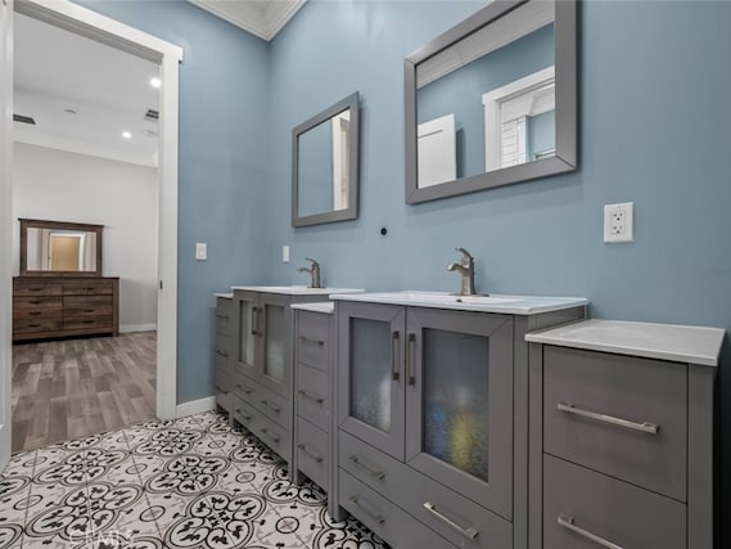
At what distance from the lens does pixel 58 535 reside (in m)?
1.23

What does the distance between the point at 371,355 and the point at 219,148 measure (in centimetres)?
208

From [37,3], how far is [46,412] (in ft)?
8.19

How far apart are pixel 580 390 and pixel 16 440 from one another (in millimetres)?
2785

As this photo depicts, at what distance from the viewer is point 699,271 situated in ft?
3.32

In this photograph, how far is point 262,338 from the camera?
6.14 ft

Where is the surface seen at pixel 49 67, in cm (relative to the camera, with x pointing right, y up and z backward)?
(-293, 192, -311)

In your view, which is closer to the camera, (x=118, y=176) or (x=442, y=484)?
(x=442, y=484)

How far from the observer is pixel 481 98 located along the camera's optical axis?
1483mm

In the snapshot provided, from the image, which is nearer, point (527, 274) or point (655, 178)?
point (655, 178)

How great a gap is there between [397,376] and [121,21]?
271 centimetres

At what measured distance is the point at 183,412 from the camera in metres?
2.33

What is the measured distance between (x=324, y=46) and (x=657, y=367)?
7.84ft

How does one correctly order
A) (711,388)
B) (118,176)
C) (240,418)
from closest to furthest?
(711,388) < (240,418) < (118,176)

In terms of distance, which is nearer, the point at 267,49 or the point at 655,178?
the point at 655,178

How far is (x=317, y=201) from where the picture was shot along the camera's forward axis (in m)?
2.29

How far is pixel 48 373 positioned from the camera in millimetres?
3125

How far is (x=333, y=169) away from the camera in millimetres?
2172

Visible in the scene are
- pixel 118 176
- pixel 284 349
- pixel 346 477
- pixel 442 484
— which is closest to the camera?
pixel 442 484

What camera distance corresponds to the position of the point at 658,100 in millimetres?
1075

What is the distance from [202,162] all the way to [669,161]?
252 cm

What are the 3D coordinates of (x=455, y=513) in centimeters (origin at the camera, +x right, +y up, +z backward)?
(25, -67, -101)

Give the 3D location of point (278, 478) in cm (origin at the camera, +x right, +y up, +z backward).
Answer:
(-42, -96, -164)
